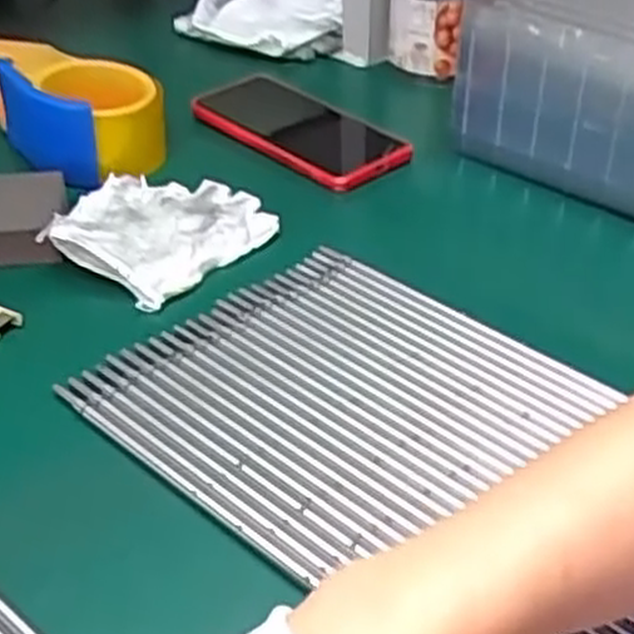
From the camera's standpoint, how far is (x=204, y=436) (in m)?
0.44

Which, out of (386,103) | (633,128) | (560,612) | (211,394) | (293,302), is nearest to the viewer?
(560,612)

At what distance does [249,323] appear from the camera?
1.675 ft

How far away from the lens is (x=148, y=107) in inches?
24.29

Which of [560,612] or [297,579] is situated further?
[297,579]

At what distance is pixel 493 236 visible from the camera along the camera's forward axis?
2.077 feet

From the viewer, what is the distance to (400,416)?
452 millimetres

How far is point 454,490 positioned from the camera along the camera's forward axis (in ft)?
1.37

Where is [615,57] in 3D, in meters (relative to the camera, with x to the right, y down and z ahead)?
(0.181, -0.158, 0.577)

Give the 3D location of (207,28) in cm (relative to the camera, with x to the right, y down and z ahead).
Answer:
(-8.9, -23.4, 78.8)

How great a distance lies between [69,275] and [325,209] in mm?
173

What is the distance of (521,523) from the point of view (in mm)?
304

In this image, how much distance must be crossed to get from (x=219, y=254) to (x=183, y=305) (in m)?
0.04

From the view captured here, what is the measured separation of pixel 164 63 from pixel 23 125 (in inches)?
9.50

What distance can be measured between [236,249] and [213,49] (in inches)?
11.59

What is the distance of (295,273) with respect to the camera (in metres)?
0.55

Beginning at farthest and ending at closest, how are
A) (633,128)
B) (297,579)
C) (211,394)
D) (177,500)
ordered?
(633,128)
(211,394)
(177,500)
(297,579)

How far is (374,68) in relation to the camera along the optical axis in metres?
0.77

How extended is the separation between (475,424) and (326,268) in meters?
0.15

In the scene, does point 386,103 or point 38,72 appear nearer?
point 38,72

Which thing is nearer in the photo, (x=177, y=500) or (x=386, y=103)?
(x=177, y=500)

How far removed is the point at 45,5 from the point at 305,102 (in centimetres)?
28.5

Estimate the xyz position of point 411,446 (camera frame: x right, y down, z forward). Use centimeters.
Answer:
(4.4, 6.0, 43.8)
